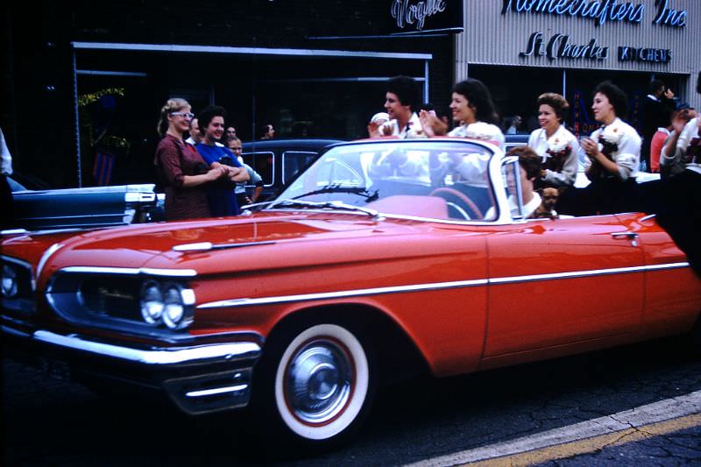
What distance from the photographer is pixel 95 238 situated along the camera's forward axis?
13.1 feet

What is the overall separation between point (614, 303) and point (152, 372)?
2741 millimetres

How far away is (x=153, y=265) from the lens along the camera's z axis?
343 cm

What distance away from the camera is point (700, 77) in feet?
21.6

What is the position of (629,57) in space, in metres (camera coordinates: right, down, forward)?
(6.20, -3.91, 18.88)

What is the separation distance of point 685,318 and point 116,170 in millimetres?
8890

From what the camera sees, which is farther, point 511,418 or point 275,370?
point 511,418

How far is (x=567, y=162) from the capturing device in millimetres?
6199

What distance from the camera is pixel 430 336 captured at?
405 cm

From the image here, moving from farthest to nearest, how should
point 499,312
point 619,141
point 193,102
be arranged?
point 193,102, point 619,141, point 499,312

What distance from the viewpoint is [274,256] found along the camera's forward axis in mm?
3604

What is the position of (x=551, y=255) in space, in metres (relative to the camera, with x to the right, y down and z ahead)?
(1.07, 0.12, 4.52)

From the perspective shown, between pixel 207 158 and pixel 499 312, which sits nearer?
pixel 499 312

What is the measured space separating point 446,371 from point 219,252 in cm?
136

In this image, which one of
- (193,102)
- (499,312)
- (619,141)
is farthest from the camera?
(193,102)

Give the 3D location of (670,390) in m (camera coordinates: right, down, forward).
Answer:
(1.87, 0.92, 4.96)

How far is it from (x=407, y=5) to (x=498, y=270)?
1033 cm

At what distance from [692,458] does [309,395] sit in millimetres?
1754

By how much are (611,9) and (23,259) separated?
16.7 m

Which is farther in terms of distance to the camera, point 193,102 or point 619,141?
point 193,102

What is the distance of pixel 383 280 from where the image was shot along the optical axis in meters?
3.88

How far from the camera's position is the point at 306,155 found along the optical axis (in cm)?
945

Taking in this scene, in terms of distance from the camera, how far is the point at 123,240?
3.89 meters
